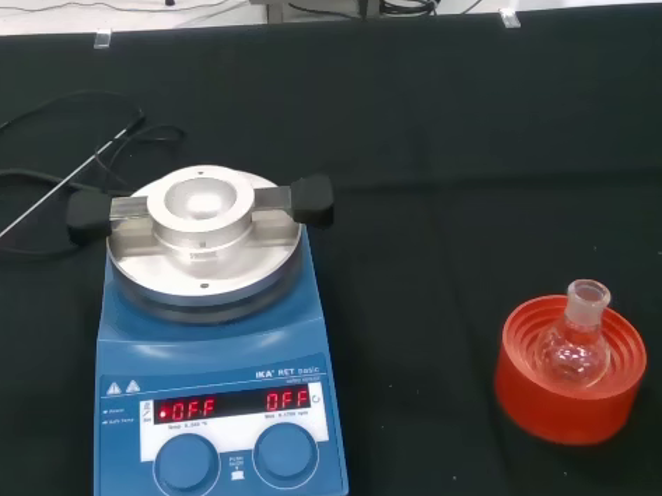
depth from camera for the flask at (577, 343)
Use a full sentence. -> The flask at (577, 343) lies at roughly 0.587 metres from the camera.
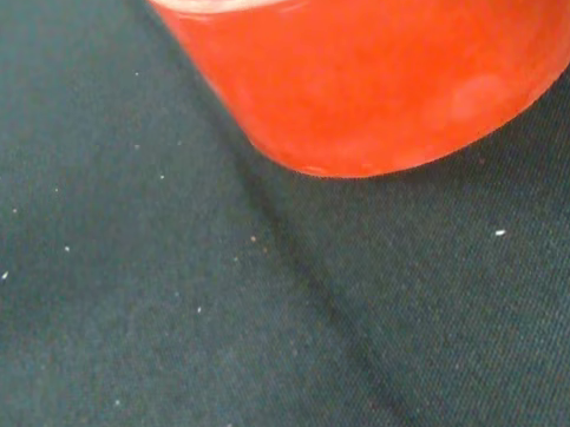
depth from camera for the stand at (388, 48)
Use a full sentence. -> The stand at (388, 48) lies at roughly 0.131 metres from the camera.
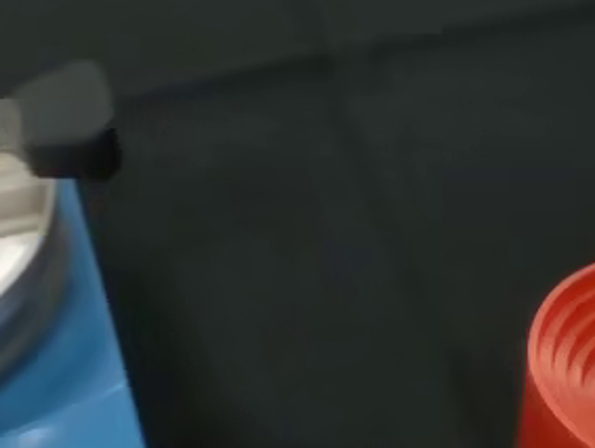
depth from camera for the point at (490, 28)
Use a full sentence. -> The point at (490, 28) lies at roughly 0.626 metres from the camera.
